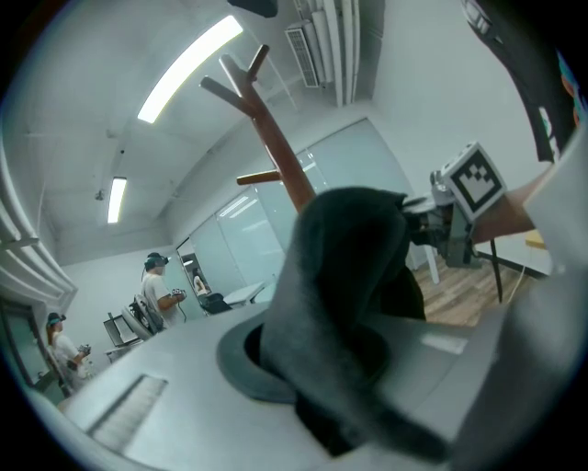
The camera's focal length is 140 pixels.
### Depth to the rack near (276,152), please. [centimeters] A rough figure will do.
17 cm or so.

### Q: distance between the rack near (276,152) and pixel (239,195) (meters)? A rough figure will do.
Roughly 2.54 m in a straight line.

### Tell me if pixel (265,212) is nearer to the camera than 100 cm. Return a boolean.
false

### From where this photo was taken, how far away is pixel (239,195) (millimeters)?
2422 mm from the camera.

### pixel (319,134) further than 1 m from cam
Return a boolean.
true

